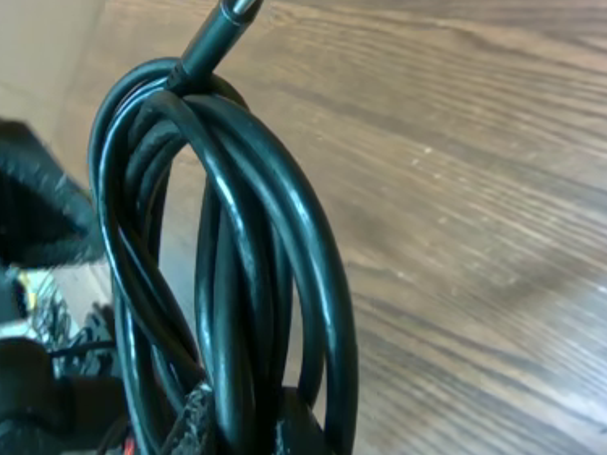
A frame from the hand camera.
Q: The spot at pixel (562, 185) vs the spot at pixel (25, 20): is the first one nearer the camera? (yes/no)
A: Yes.
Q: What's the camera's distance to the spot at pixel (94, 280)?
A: Approx. 62.8 centimeters.
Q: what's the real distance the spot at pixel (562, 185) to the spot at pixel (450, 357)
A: Approx. 10.9 centimeters.
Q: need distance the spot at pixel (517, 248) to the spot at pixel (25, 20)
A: Approx. 80.3 centimeters.
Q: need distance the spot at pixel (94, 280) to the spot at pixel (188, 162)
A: Approx. 21.2 centimeters.
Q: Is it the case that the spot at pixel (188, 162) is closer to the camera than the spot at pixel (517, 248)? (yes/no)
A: No.
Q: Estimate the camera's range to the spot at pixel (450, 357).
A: Approx. 30.0 centimeters.
